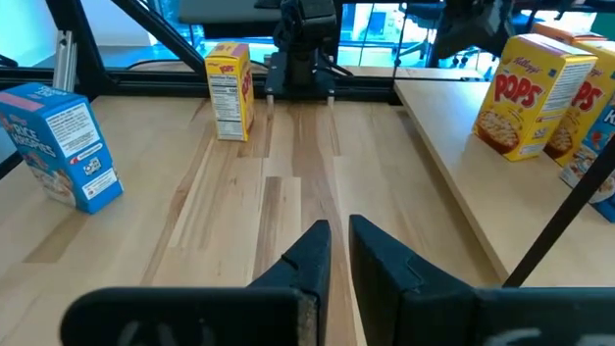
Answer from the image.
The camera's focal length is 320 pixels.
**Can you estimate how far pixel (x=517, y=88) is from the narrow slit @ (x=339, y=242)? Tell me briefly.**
They're about 26.0 cm apart.

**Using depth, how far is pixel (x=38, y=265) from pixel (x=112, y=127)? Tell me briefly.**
Estimated: 25.1 cm.

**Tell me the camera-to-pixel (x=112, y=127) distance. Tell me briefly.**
It's 48.4 cm away.

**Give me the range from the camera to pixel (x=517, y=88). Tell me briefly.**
Around 34.8 cm.

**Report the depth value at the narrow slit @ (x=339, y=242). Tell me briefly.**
Roughly 32.6 cm from the viewpoint.

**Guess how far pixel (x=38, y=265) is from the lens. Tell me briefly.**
29.2 cm or so.

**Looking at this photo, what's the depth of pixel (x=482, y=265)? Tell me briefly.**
Close to 30.9 cm.

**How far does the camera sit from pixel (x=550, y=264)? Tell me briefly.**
It's roughly 25.6 cm from the lens.

